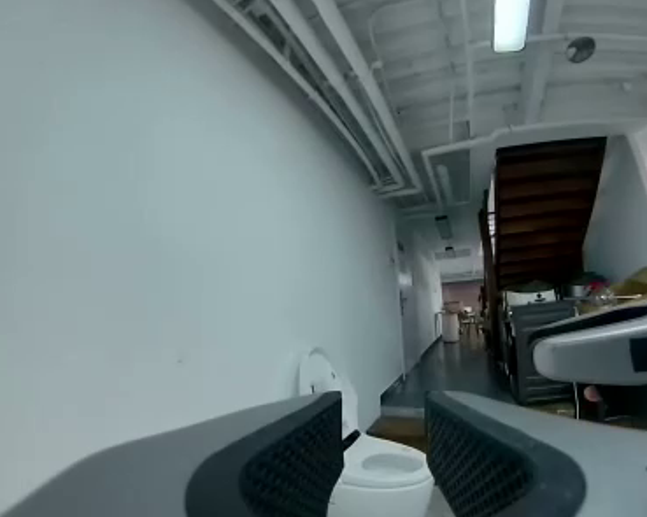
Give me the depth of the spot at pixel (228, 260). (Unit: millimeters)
1098 mm.
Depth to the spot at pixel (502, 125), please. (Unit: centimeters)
193.6 cm.
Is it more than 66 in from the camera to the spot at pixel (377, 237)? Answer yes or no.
Yes.
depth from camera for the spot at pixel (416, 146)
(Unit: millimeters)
2334 mm.
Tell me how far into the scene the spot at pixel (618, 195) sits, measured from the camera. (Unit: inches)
66.7 in.
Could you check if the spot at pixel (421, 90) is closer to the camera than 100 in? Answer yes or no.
Yes.
